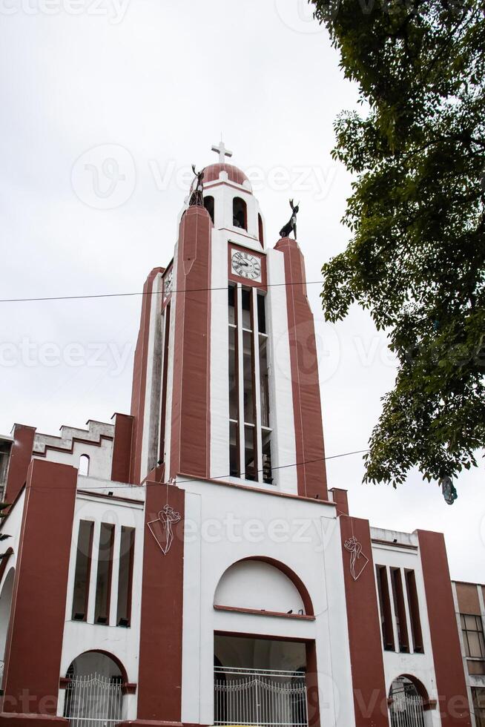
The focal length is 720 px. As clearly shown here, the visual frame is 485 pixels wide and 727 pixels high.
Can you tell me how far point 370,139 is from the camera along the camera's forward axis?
1298 centimetres

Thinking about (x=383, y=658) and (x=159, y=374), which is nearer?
(x=383, y=658)

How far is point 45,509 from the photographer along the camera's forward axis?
57.8 ft

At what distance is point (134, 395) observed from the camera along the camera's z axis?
27.3m

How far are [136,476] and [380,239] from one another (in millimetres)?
15176

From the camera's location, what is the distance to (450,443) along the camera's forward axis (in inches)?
437

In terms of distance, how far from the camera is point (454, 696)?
2109 centimetres

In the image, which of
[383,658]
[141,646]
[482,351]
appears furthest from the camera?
[383,658]

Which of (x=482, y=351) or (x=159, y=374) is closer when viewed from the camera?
(x=482, y=351)

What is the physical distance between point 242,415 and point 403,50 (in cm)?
1375

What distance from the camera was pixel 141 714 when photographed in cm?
1658

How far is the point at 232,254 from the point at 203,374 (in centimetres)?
566

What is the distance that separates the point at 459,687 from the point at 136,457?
41.4 ft

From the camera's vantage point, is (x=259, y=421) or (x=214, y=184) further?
(x=214, y=184)

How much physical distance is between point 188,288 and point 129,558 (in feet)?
30.3

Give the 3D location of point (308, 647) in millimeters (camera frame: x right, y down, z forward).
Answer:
(1850, 7906, 20094)

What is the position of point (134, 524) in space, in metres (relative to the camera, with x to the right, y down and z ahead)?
(-2.85, 4.26, 19.03)

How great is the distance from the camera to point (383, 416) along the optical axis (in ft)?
42.0

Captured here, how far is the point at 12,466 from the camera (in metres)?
24.2

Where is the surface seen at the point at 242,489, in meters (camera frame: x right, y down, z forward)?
(0.01, 3.73, 21.28)

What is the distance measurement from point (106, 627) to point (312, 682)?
595 centimetres

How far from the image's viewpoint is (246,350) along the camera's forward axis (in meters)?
25.0

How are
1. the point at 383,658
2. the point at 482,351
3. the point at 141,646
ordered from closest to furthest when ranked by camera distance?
the point at 482,351 < the point at 141,646 < the point at 383,658
